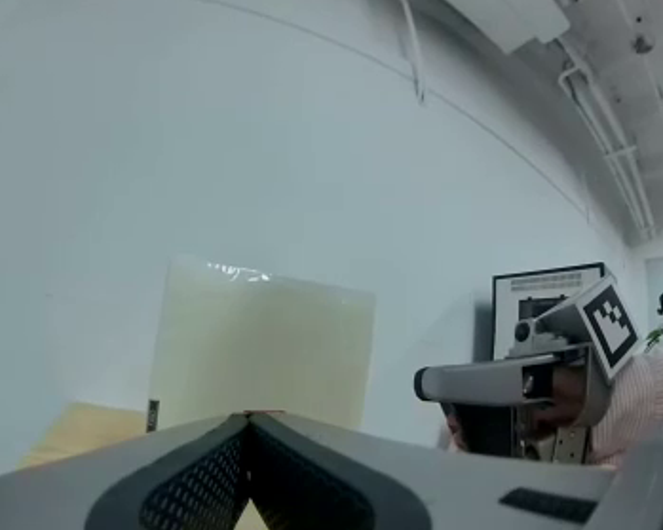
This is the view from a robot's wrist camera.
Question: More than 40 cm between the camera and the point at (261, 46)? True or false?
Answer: true

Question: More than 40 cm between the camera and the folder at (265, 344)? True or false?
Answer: false

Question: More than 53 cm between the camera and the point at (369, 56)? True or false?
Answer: true

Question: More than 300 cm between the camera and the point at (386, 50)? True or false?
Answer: false

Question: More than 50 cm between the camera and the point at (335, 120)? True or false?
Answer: true

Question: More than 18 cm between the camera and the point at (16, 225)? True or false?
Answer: true

